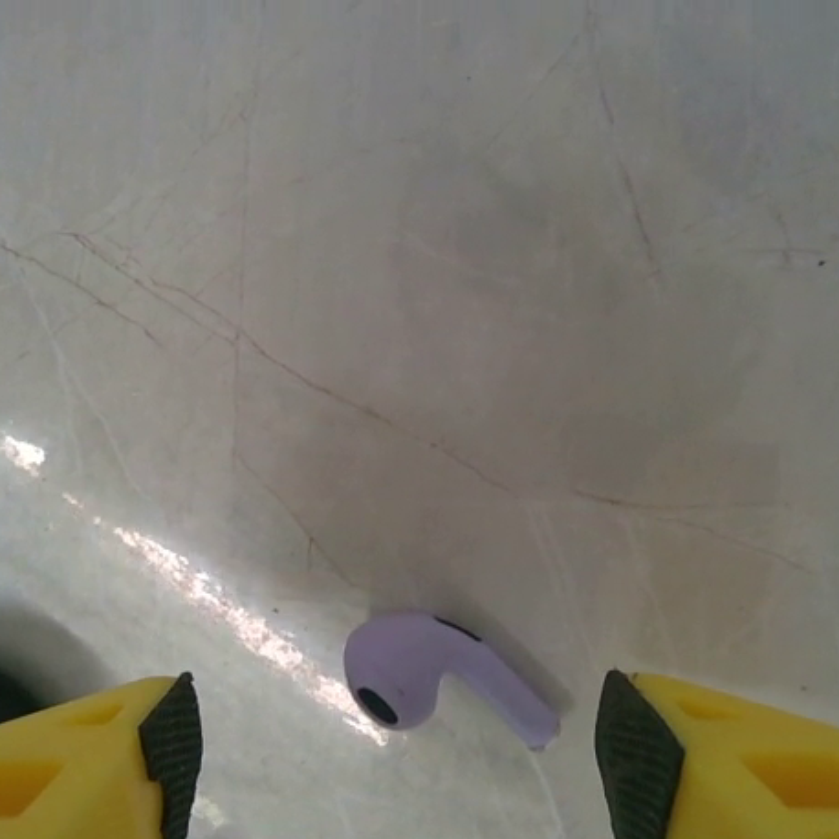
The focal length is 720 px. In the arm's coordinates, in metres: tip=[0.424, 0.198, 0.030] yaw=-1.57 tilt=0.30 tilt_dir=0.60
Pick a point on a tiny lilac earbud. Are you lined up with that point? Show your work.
Tiny lilac earbud: at (396, 656)
Going straight down, the gripper lands at: (411, 662)
Gap right in the picture: about -0.003 m
Gap up in the picture: about 0.001 m
Picture right, in the arm's axes = (cos(yaw), sin(yaw)) = (cos(-1.57), sin(-1.57)) = (0.001, -1.000)
Picture up, in the arm's axes = (-sin(yaw), cos(yaw)) = (1.000, 0.001)
Move = gap right * picture right + gap up * picture up = -0.003 * (0.001, -1.000) + 0.001 * (1.000, 0.001) = (0.001, 0.003) m
Target = tip + move = (0.424, 0.198) + (0.001, 0.003) = (0.425, 0.201) m
Length of the move = sqrt(0.001^2 + 0.003^2) = 0.003 m
Lined up (within 0.02 m)? 0.003 < 0.02, so yes
